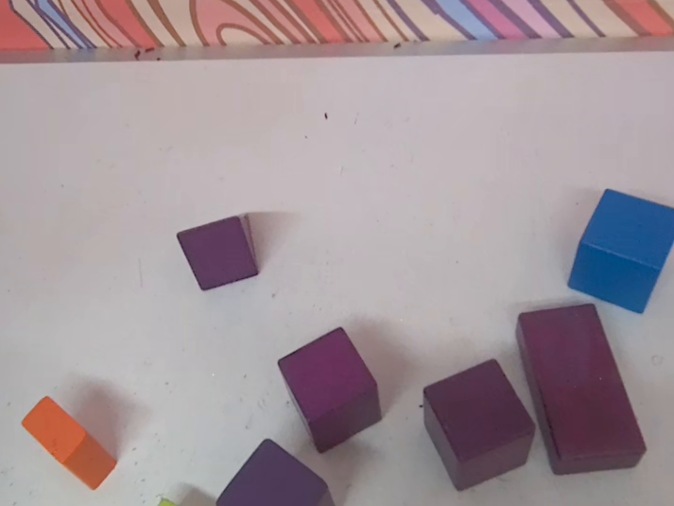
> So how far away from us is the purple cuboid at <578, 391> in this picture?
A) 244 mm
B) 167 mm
A
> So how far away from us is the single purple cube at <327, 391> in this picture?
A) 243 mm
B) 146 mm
A
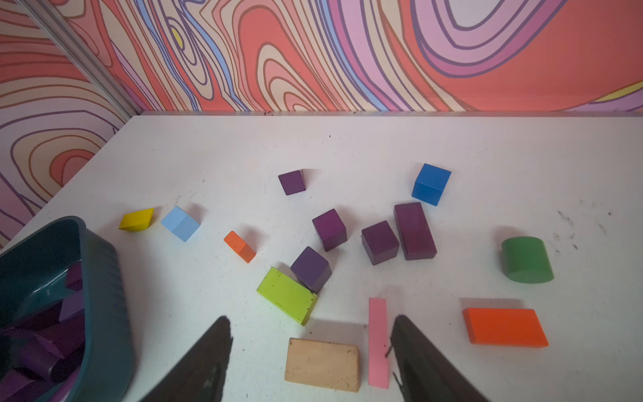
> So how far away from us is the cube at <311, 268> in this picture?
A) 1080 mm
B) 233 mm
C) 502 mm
B
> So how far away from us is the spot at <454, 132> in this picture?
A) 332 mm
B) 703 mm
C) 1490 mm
A
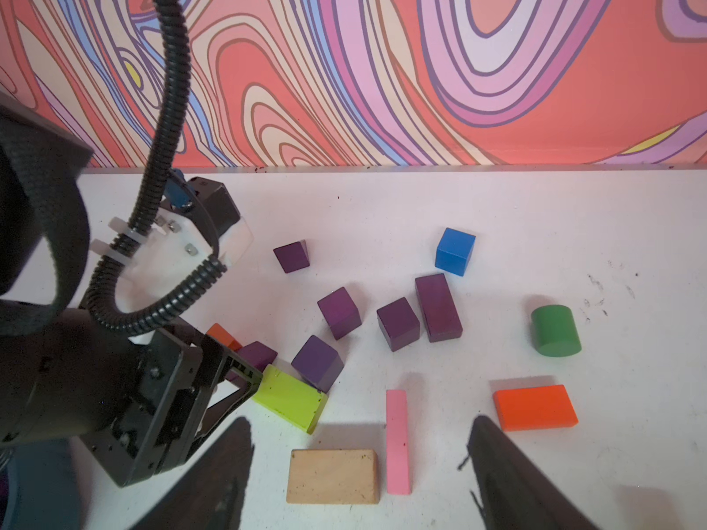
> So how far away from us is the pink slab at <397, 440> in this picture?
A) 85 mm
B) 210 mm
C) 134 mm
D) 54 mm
B
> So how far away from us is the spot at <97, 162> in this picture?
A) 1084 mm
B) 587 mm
B
